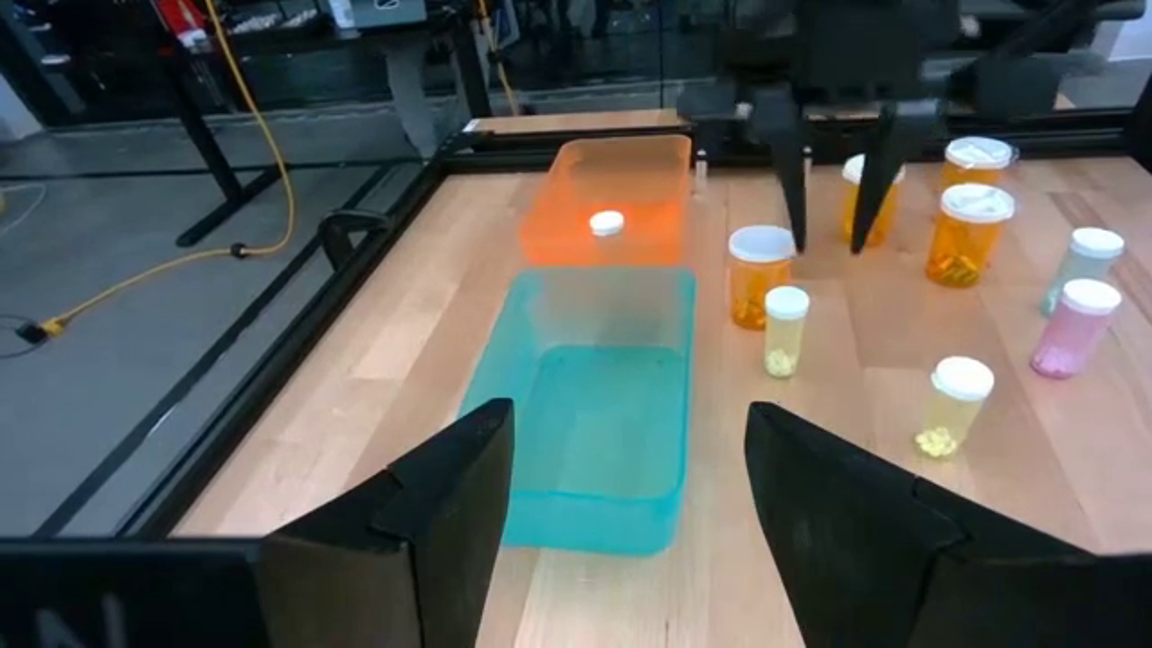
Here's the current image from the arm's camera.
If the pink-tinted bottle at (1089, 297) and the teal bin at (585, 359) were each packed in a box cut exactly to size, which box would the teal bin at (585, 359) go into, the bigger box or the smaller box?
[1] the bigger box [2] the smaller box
1
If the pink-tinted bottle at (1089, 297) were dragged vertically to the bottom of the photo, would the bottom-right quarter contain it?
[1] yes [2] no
1
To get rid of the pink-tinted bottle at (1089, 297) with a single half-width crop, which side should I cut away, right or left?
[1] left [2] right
2
